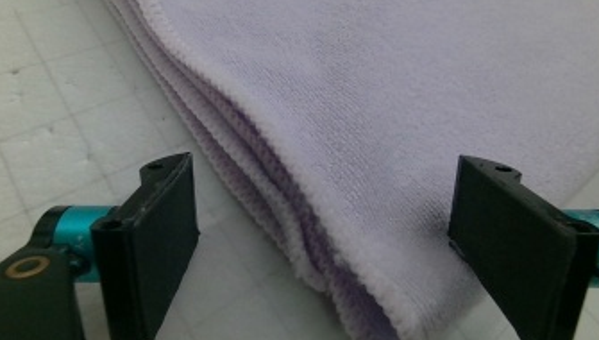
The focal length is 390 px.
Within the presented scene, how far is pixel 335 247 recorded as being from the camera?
81 mm

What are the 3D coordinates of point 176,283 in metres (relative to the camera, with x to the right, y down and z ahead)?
(-0.026, 0.024, 0.082)

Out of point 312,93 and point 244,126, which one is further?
point 312,93

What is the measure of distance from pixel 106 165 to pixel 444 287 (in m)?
0.092

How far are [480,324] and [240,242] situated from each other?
0.070 metres

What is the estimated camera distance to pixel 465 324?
4.26 inches

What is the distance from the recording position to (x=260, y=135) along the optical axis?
88 millimetres

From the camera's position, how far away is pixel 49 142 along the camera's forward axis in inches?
4.18

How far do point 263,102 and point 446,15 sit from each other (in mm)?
107

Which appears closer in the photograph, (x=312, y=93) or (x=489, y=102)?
(x=312, y=93)

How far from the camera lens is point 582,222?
68 mm

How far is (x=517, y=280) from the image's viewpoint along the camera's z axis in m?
0.074

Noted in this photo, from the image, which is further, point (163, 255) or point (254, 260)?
point (254, 260)

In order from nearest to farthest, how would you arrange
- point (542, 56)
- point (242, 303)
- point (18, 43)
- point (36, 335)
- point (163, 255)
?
point (36, 335) → point (163, 255) → point (242, 303) → point (18, 43) → point (542, 56)

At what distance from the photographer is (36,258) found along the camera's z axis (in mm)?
59

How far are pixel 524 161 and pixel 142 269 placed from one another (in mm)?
116

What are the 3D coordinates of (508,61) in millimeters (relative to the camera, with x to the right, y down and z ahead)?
(87, -45, 163)

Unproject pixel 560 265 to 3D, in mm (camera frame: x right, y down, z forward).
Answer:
(43, 16, 65)

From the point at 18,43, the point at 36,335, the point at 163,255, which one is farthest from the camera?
the point at 18,43

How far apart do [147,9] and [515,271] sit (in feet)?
0.341

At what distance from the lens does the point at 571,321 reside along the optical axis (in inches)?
2.67

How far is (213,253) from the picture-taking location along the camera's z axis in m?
0.102

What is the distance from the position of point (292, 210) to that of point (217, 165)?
28mm
